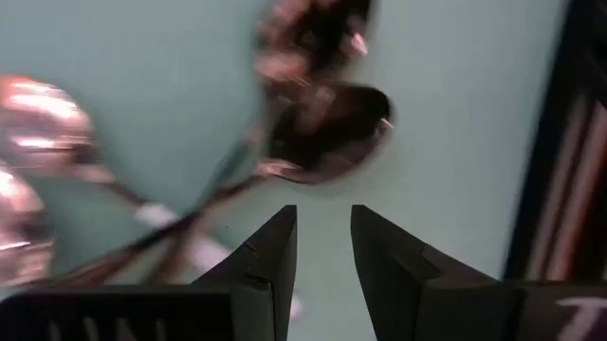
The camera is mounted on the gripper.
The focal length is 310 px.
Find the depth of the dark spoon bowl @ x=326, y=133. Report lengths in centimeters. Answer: About 15.5 cm.
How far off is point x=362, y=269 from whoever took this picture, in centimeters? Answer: About 9.3 cm.
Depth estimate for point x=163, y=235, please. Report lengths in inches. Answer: About 6.1 in.
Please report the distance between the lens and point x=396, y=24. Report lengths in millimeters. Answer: About 159 mm.
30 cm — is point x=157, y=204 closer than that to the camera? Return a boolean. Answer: True
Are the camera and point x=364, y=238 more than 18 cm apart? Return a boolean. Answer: False
